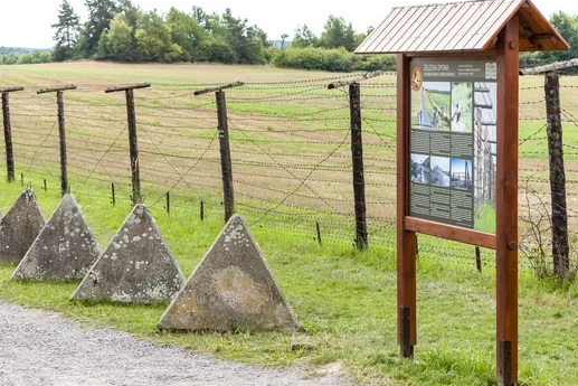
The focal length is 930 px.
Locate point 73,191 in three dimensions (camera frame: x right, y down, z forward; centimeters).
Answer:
(-484, -3, 2092)

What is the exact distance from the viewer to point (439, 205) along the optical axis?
7577 mm

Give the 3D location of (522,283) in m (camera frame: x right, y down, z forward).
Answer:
(2.77, 1.07, 11.01)

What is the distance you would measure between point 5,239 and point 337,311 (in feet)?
17.5

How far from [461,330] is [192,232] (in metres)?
7.09

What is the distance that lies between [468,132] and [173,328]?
3584mm

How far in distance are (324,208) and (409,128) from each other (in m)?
12.9

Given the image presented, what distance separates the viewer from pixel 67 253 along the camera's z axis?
11.6 m

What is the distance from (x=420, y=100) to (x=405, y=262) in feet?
4.56

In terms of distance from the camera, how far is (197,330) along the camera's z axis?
9.03 m

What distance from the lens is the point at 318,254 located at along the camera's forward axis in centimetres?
1341

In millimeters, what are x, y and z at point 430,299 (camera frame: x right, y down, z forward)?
(1621, 1212, 10605)

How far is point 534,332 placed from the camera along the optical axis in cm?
912

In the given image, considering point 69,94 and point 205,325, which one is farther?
point 69,94

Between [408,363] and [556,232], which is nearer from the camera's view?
[408,363]

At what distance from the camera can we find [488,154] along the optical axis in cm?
707

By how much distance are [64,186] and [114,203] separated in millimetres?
2227

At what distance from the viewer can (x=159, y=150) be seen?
108 ft

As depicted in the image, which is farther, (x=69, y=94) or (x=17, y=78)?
(x=17, y=78)

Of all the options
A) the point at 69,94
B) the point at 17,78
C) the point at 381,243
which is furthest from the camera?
the point at 17,78

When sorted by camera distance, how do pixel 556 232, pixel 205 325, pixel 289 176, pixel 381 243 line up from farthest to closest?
pixel 289 176
pixel 381 243
pixel 556 232
pixel 205 325

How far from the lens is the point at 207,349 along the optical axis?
27.8 ft

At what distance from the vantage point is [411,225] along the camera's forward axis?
25.8 ft
